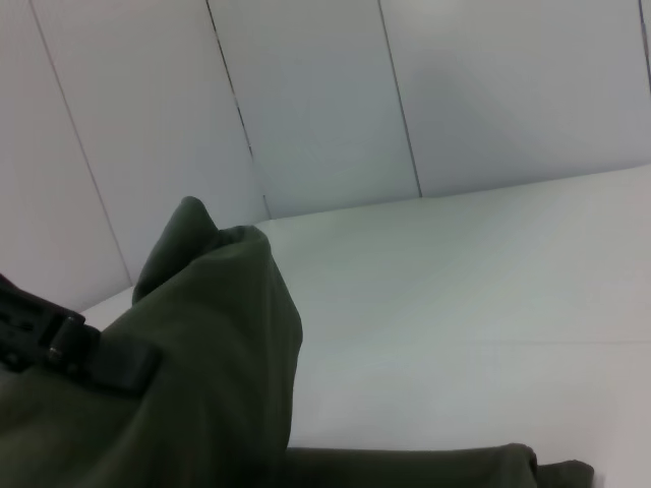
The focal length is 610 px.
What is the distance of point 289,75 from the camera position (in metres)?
1.199

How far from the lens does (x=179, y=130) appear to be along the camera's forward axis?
1.199 metres

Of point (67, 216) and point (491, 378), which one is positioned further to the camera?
point (67, 216)

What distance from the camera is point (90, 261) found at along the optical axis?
1051 mm

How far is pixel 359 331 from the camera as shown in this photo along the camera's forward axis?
59.9cm

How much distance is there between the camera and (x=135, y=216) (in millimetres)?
1124

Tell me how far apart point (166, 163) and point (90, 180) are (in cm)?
16.4

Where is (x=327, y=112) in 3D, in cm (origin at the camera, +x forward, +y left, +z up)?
(118.4, 0.9, 26.0)

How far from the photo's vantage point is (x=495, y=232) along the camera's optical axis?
0.807 meters

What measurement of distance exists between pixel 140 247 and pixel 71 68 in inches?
12.74

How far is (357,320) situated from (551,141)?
53.7 cm

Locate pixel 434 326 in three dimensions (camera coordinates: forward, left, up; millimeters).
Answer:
(564, -95, -73)

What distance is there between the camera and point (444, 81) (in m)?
1.037

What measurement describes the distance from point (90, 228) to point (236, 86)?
1.429ft

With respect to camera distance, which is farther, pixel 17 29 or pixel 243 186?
pixel 243 186

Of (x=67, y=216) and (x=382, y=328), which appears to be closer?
(x=382, y=328)

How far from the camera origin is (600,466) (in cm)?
32.6
